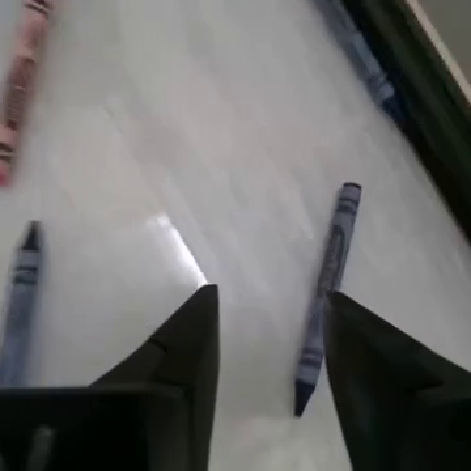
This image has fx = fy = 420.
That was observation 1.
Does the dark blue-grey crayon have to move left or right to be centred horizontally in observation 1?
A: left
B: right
A
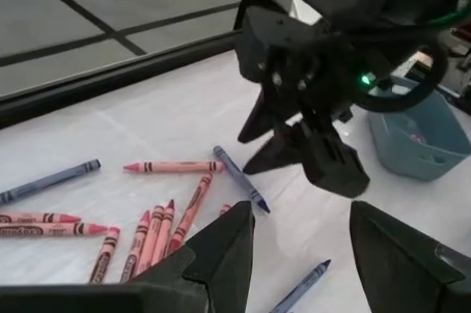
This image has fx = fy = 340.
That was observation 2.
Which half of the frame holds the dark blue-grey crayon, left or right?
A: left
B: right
A
